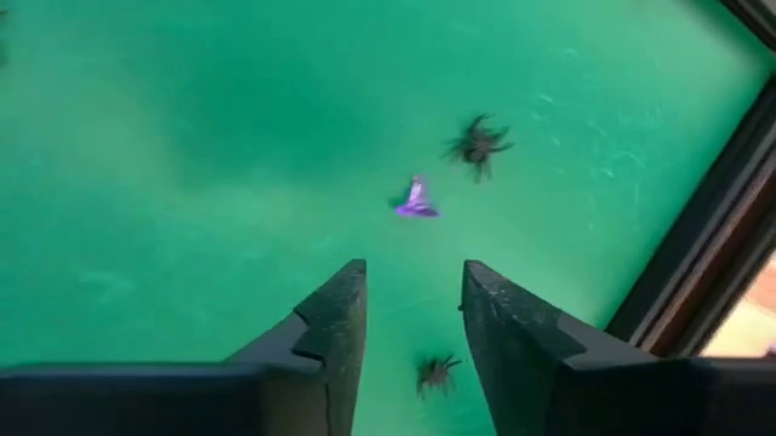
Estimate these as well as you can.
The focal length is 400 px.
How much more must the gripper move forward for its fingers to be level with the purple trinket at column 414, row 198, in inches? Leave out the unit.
4.1

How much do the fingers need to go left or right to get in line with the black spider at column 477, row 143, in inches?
right: 1.4

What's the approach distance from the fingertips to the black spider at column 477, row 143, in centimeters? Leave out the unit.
11.2

